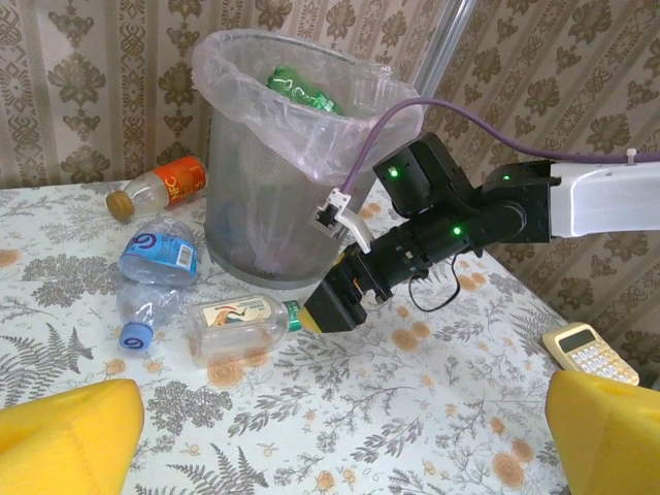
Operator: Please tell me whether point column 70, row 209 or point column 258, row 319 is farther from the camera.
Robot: Point column 70, row 209
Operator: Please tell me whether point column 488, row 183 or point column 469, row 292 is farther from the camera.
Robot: Point column 469, row 292
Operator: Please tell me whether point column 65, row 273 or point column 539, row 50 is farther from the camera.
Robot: Point column 539, row 50
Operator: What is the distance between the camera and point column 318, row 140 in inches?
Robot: Roughly 15.5 in
